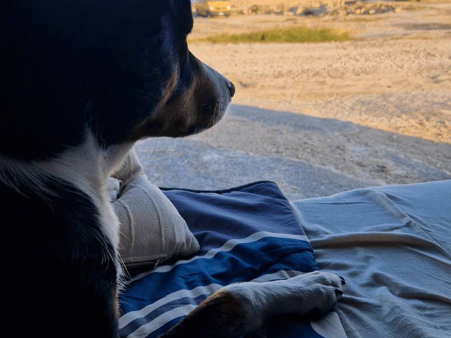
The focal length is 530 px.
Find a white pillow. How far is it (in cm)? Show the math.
Position in the image: (148, 220)
Opposite edges: (123, 164), (166, 259)
Span in the image = sqrt((166 - 123)^2 + (259 - 164)^2) = 104 px
Real span: about 20.0 cm
Depth = focal length * real span / span in the image = 530 * 20.0 / 104 = 101.9 cm
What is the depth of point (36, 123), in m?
0.650
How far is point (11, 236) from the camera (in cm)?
63.9
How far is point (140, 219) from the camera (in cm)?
100.9
